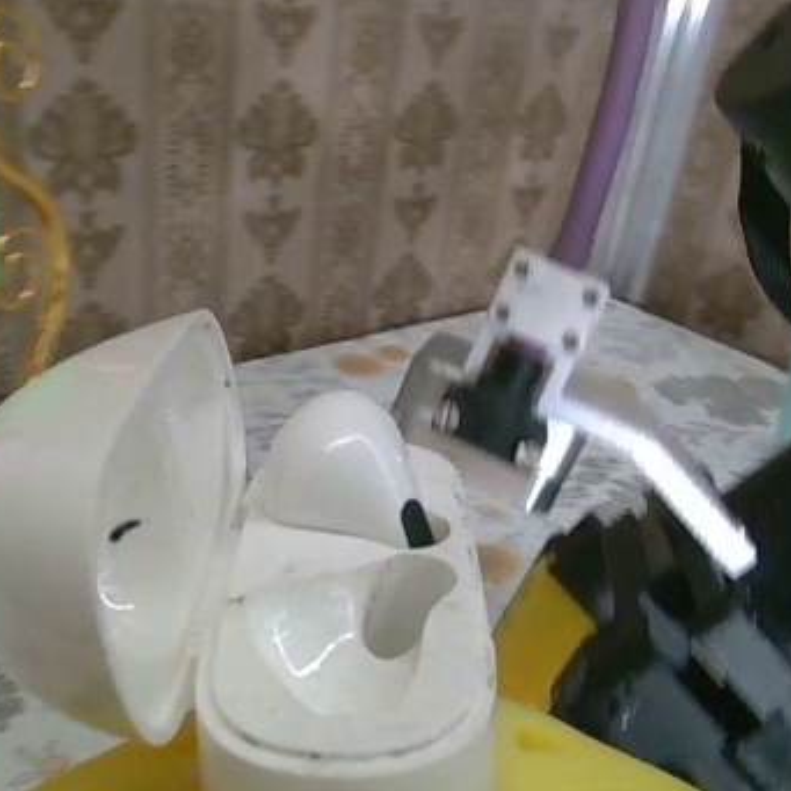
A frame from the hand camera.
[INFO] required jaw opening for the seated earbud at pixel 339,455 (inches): 0.5
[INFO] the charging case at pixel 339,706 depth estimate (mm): 59
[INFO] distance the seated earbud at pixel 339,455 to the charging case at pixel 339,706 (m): 0.024
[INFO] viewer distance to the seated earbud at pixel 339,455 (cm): 7.7
